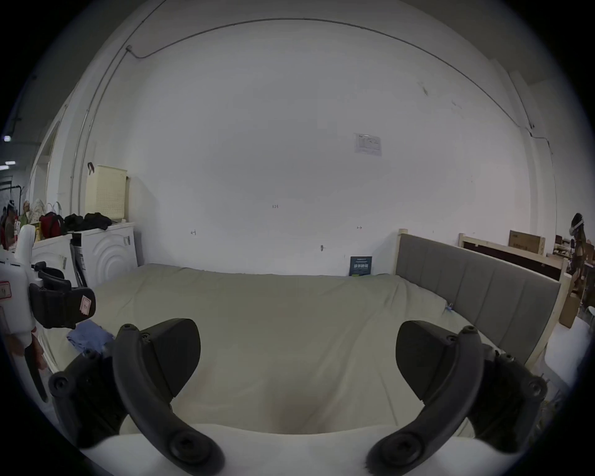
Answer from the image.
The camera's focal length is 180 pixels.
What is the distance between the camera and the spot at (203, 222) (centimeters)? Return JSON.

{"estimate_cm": 120.6}

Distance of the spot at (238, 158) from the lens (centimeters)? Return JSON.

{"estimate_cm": 115.1}

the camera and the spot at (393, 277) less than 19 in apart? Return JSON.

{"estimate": false}

